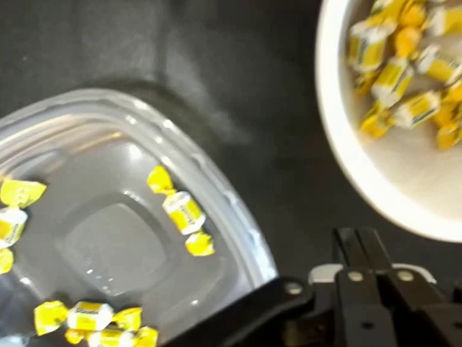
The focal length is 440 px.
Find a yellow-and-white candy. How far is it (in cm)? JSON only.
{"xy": [440, 64], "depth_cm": 23.0}
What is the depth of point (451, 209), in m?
0.221
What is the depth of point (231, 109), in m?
0.255
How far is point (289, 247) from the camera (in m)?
0.289
